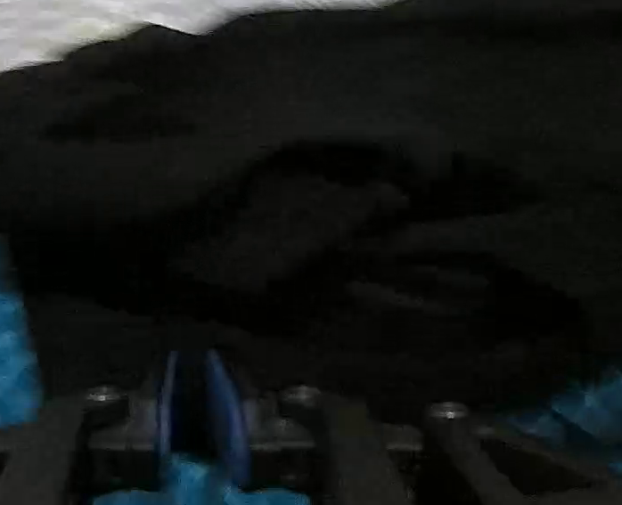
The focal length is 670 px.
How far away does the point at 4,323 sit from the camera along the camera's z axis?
22.8 cm

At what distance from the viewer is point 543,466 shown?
83mm

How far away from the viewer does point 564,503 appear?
0.234 ft

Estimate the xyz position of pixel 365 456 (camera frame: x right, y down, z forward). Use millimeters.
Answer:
(8, 26, 84)

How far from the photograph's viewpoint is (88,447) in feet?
0.291

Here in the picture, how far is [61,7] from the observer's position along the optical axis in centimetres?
43.4

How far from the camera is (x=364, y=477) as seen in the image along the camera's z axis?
0.078 meters

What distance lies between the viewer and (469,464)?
82mm

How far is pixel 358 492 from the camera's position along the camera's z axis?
0.075 metres

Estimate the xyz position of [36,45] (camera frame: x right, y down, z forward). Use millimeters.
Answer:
(-175, -134, 390)

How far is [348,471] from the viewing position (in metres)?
0.079
